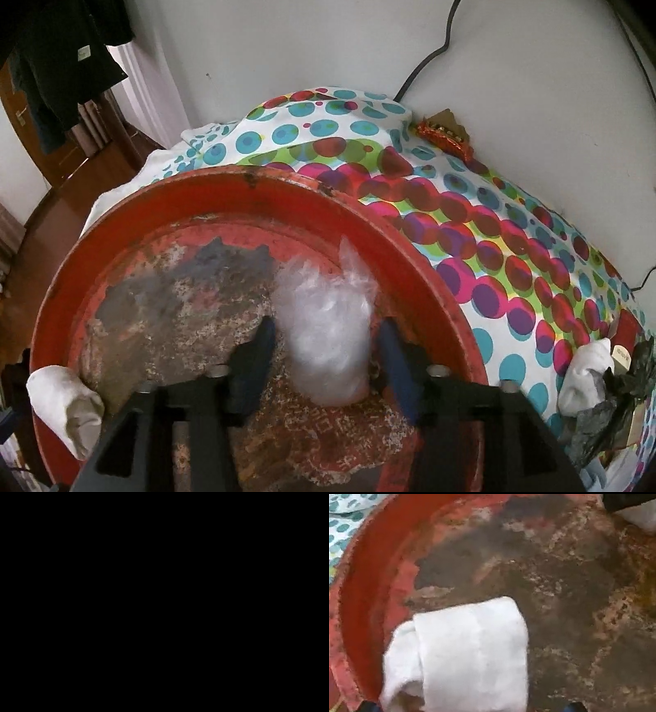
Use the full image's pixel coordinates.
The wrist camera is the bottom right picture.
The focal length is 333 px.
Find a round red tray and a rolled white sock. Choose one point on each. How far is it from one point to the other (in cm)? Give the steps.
Round red tray: at (347, 589), depth ~ 19.4 cm
Rolled white sock: at (471, 659), depth ~ 14.2 cm
Gap in the image plane ~ 8.4 cm
Depth gap = 19.4 - 14.2 = 5.2 cm
Straight-line distance = sqrt(gap in the image plane**2 + depth gap**2) = sqrt(8.4**2 + 5.2**2) = 9.9 cm
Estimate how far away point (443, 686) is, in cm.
13.9
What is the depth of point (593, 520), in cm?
26.2
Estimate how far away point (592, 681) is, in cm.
17.6
